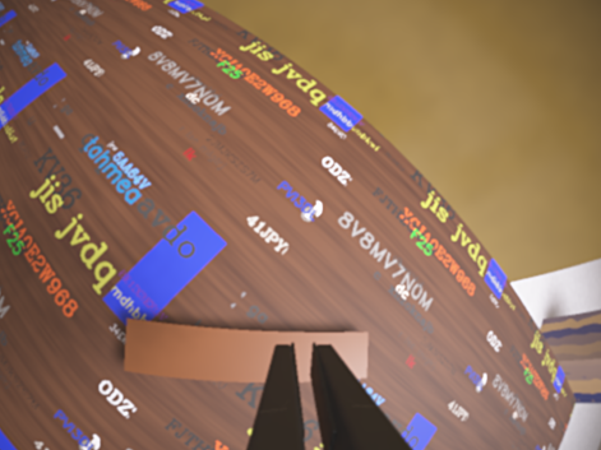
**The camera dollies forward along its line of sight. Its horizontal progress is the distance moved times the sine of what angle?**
26 deg

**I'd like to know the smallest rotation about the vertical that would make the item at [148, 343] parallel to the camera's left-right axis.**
1 deg

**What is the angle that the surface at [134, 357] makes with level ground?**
0 deg

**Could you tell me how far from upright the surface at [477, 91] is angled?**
0 deg

